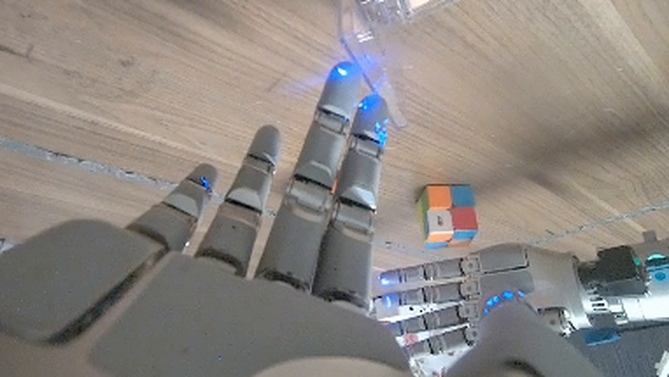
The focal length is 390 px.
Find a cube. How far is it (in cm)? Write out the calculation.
Location: (449, 213)
Edge pixels: (419, 217), (475, 213)
Apparent size = √((475 − 419)² + (217 − 213)²) = 56 px
True size ≈ 5.7 cm
Distance from the camera = focal length × true size ÷ apparent size = 390 × 5.7 ÷ 56 = 39.7 cm
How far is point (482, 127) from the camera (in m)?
0.333
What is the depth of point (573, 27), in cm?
24.3
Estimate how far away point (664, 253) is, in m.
0.301
